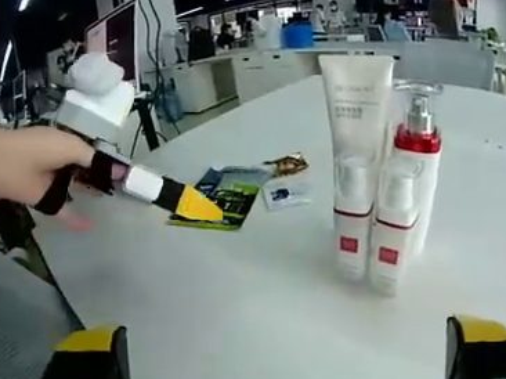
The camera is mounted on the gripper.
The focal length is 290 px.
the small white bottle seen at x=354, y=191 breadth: 0.026 metres
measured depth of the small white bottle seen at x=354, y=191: 0.203 metres
